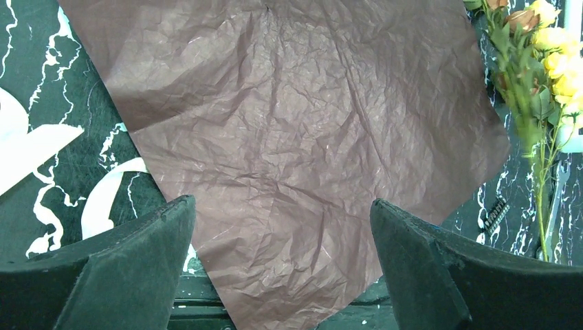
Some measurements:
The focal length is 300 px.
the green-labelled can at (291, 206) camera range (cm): No green-labelled can in this image.
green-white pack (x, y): Not in this picture.
can see the ribbon: Yes.
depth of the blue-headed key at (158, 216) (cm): Not found.
